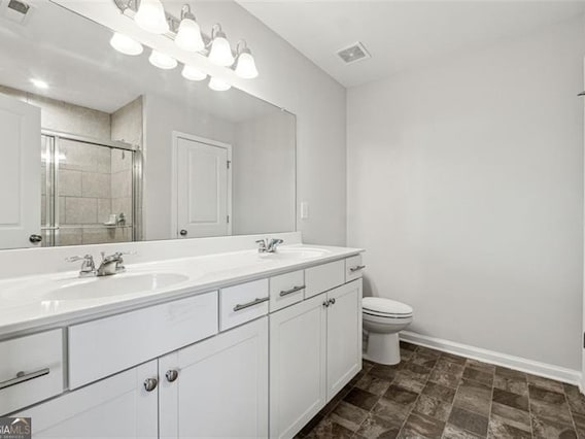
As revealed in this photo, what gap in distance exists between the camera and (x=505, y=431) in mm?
1419

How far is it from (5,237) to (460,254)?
263cm

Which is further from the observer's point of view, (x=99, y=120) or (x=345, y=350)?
(x=345, y=350)

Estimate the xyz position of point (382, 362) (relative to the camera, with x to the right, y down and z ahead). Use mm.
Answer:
(669, 1055, 2098)

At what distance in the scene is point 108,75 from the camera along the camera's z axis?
1.25 metres

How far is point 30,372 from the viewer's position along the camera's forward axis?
24.2 inches

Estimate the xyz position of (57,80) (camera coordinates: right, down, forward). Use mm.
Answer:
(-902, -532, 1107)

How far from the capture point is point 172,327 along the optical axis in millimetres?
861

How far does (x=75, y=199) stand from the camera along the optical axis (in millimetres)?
1140

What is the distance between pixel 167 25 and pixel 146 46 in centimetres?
14

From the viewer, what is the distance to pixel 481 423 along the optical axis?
1477 millimetres

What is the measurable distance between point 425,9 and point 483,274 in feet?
6.17

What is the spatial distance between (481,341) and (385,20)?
7.93 ft

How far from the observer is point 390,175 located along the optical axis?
256cm

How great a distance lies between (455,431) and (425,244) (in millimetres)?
1322

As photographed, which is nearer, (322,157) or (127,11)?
(127,11)

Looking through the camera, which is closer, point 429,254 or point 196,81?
point 196,81

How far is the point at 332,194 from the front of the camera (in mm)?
2616

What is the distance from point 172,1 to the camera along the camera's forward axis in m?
1.42

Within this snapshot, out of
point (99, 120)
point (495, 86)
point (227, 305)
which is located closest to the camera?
point (227, 305)

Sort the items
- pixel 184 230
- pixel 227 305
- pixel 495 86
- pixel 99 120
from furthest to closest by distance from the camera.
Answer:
pixel 495 86
pixel 184 230
pixel 99 120
pixel 227 305

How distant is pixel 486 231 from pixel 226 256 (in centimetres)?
190

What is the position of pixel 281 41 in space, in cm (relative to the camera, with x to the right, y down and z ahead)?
(-8, -130, 209)
